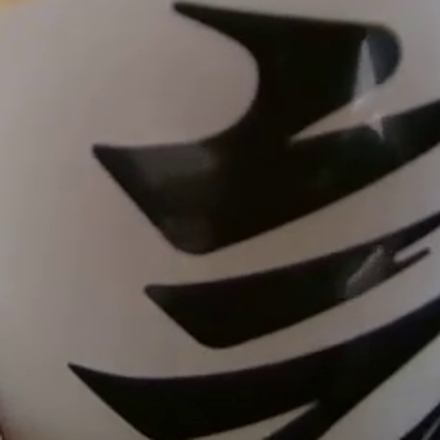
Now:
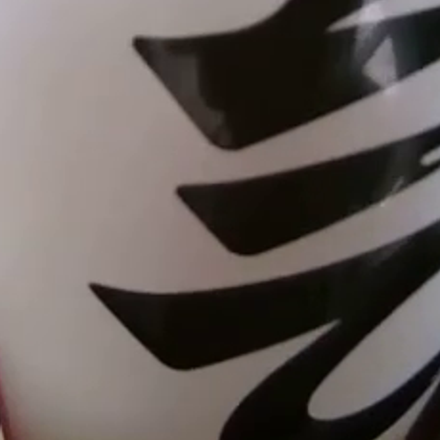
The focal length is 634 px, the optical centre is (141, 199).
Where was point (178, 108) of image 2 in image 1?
moved
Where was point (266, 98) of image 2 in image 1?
moved
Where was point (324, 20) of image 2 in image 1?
moved
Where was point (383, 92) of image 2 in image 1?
moved
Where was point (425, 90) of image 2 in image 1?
moved
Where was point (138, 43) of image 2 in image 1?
moved
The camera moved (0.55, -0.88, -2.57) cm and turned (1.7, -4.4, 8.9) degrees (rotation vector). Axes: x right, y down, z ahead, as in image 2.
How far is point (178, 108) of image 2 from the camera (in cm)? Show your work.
Match in image 1: it moved, so can't triangulate
Depth by eye ≈ 5.1 cm
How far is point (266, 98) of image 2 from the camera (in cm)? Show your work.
Match in image 1: it moved, so can't triangulate
Depth by eye ≈ 5.1 cm
